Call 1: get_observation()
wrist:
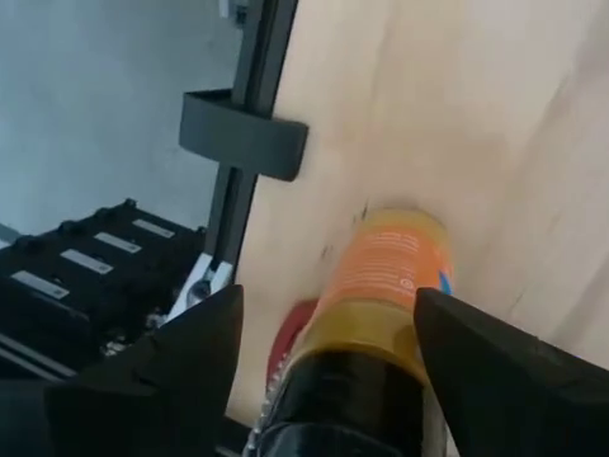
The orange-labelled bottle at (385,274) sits 0.128 metres from the camera.
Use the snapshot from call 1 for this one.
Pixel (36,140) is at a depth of 1.127 metres.
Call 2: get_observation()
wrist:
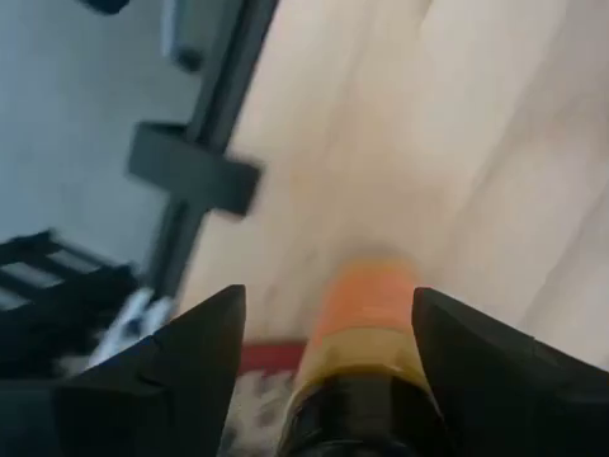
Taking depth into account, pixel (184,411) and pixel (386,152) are 0.136 metres apart.
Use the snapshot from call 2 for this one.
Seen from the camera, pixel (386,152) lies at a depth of 0.174 metres.
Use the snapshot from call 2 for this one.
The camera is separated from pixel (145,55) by 0.831 metres.
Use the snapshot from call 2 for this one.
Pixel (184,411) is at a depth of 0.065 metres.
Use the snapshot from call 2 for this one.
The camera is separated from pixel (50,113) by 0.894 metres.
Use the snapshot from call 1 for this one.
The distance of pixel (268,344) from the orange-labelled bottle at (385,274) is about 0.121 metres.
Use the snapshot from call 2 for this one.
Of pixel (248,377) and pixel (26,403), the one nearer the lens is pixel (26,403).
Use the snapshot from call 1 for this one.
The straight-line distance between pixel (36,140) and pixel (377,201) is 1.247 metres.
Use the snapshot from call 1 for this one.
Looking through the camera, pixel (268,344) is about 0.228 metres away.
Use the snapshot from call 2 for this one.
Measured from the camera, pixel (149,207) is 0.909 metres away.
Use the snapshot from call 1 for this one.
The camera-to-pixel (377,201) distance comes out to 0.183 metres.
